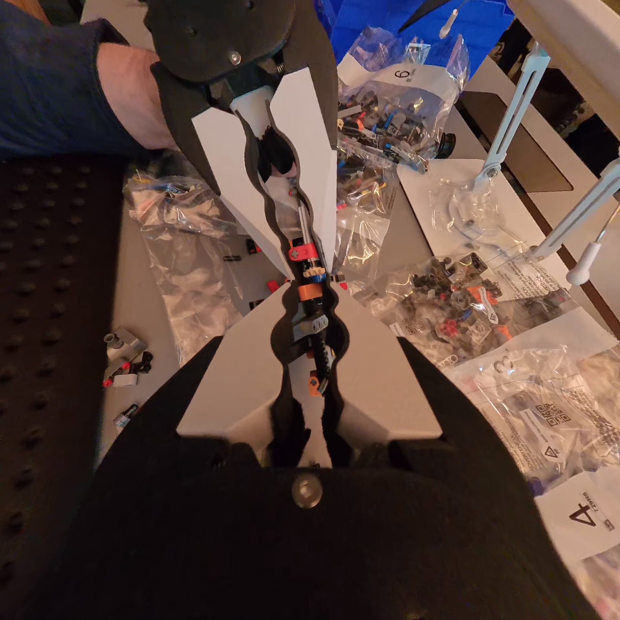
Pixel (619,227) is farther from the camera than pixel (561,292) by 0.109 m.
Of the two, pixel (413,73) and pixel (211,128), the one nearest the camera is pixel (211,128).
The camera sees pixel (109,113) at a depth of 0.214 m.
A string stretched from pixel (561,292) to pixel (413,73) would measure 0.331 m.
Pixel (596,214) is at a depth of 0.376 m.
